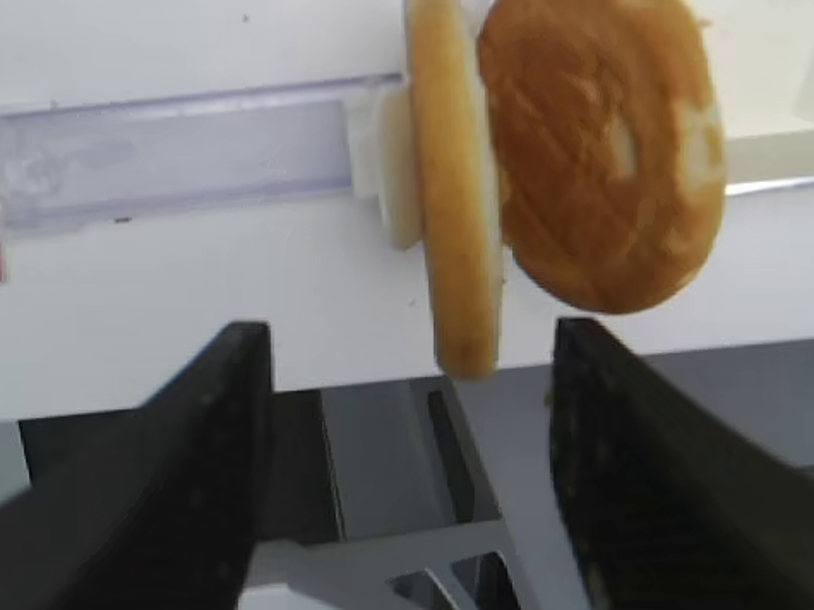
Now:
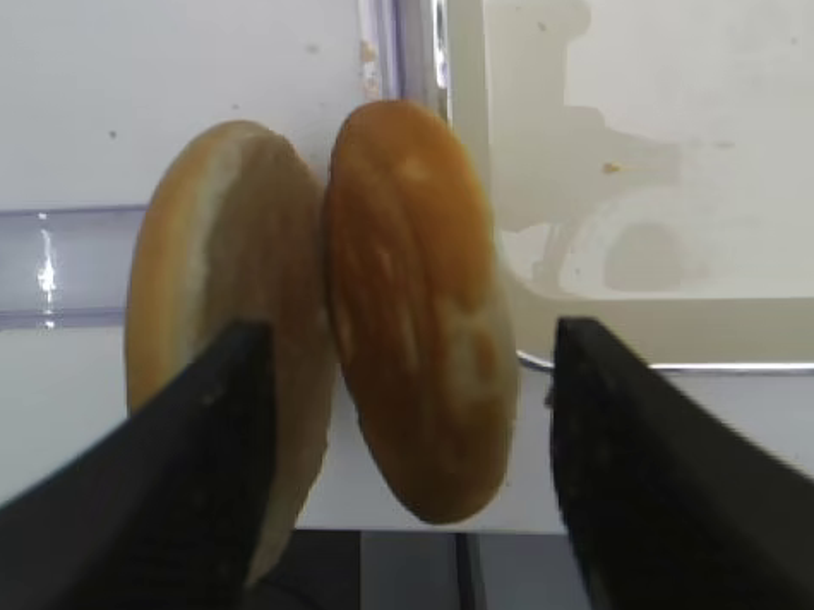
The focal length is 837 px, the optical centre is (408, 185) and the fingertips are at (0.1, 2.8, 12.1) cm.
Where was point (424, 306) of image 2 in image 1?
[650, 114]
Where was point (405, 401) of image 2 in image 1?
[606, 210]
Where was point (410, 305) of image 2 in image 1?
[627, 120]
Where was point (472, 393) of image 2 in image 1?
[704, 177]
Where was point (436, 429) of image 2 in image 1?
[655, 219]
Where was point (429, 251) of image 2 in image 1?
[661, 62]
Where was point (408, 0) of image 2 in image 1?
out of view
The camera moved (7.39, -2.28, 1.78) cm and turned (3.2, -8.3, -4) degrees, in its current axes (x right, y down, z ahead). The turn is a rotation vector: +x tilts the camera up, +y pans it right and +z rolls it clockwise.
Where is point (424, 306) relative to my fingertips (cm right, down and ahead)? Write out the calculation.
Match in image 1: (650, 114)
Lens distortion: small
With the camera's turn undone = (650, 114) rotated by (-3.2, 8.3, 4) degrees = (790, 181)
Parallax in x = 790 - 424 = 366 px
Pixels from centre = 790 - 408 = 382 px
Depth = (focal length * move right - pixels from centre * move ahead) / parallax = (837 * 7.39 - 382 * 1.78) / 366 = (6185.43 - 679.96) / 366 = 5505.47 / 366 = 15.0 cm
Right of the camera = (x - centre x) * depth / focal length = (424 - 408) * 15.0 / 837 = 0.3 cm
Down from the camera = (y - centre y) * depth / focal length = (306 - 185) * 15.0 / 837 = 2.2 cm
Offset = (right, down, depth) - fingertips = (0.3, 2.2, 15.0) - (0.1, 2.8, 12.1) = (0.2, -0.6, 2.9) cm
Between the fingers? no
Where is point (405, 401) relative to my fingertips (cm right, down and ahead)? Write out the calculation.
Match in image 1: (606, 210)
Lens distortion: small
With the camera's turn undone = (606, 210) rotated by (-3.2, 8.3, 4) degrees = (736, 278)
Parallax in x = 736 - 405 = 331 px
Pixels from centre = 736 - 408 = 328 px
Depth = (focal length * move right - pixels from centre * move ahead) / parallax = (837 * 7.39 - 328 * 1.78) / 331 = (6185.43 - 583.84) / 331 = 5601.59 / 331 = 16.9 cm
Right of the camera = (x - centre x) * depth / focal length = (405 - 408) * 16.9 / 837 = -0.1 cm
Down from the camera = (y - centre y) * depth / focal length = (401 - 185) * 16.9 / 837 = 4.4 cm
Offset = (right, down, depth) - fingertips = (-0.1, 4.4, 16.9) - (0.1, 2.8, 12.1) = (-0.2, 1.6, 4.8) cm
Between the fingers? no
